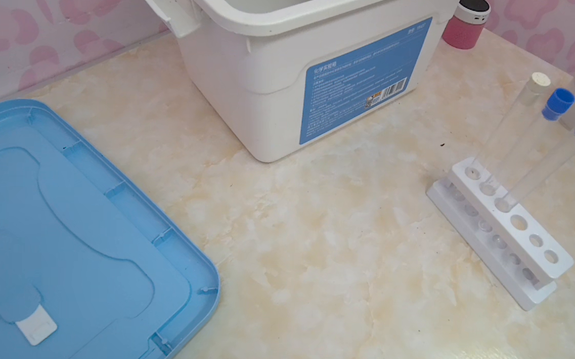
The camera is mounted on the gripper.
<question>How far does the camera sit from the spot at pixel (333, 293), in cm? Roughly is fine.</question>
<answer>31 cm</answer>
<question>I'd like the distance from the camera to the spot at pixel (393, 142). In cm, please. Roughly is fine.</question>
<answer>43 cm</answer>
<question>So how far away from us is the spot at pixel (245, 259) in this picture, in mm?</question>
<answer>337 mm</answer>
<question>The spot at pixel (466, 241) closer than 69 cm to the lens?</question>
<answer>yes</answer>
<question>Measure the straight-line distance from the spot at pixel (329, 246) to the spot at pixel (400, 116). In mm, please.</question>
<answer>218 mm</answer>
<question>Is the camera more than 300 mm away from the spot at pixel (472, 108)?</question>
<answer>yes</answer>
